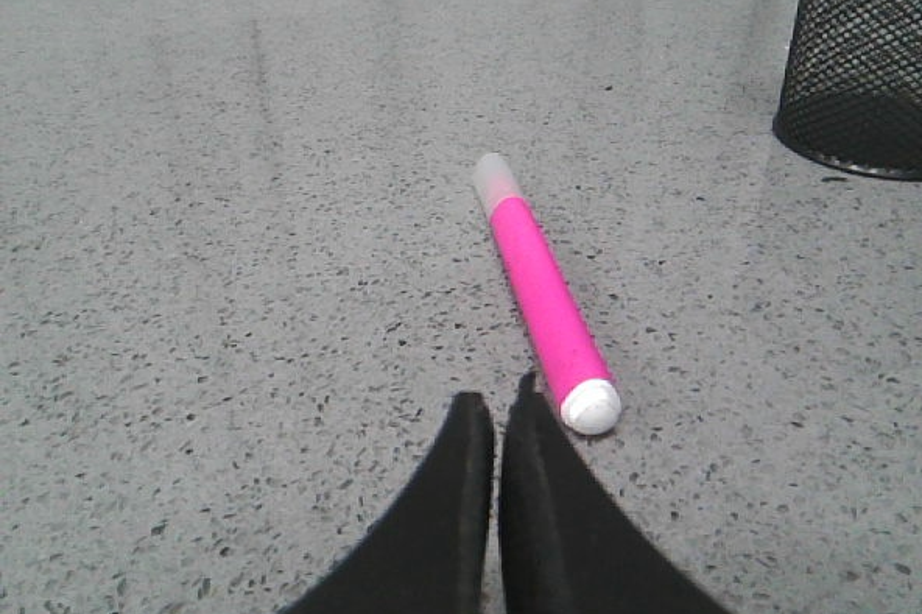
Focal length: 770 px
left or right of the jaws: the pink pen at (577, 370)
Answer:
My answer: right.
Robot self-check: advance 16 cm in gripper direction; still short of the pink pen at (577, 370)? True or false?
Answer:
False
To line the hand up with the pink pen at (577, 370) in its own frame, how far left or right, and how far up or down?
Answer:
It's 2.0 cm right and 2.6 cm down.
